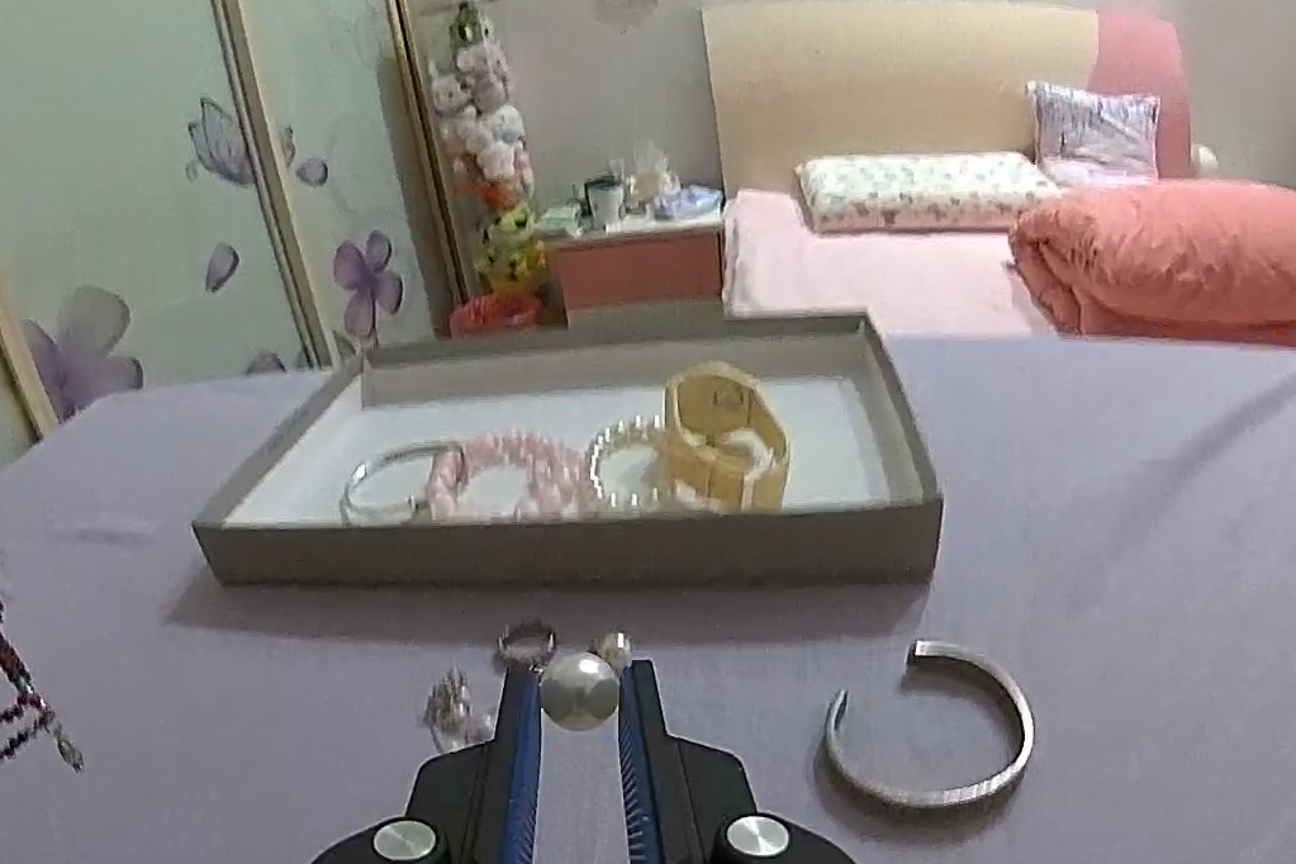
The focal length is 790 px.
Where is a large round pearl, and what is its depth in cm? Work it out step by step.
Position in the image: (578, 689)
Edge pixels: (573, 728), (586, 652)
Size in pixels = sqrt((586 - 573)^2 + (728 - 652)^2) = 77 px
Real size: about 1.2 cm
Depth = focal length * real size / size in pixels = 790 * 1.2 / 77 = 12.3 cm
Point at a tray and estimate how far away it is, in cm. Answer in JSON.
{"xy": [859, 512], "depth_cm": 26.6}
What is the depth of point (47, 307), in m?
0.960
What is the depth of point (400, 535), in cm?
31.0
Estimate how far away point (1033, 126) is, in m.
1.755
